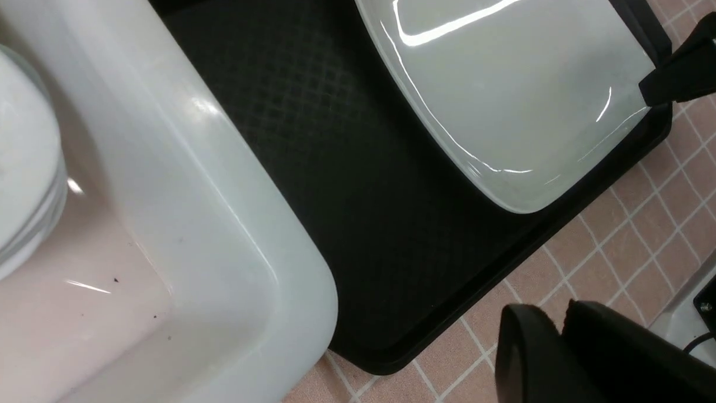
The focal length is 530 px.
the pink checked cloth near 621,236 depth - 45.9 cm
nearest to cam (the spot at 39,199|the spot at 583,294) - the spot at 39,199
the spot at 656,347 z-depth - 9.7 cm
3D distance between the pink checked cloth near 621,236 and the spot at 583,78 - 14.3 cm
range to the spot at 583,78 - 47.7 cm
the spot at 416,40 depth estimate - 41.0 cm
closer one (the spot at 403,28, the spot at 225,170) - the spot at 225,170
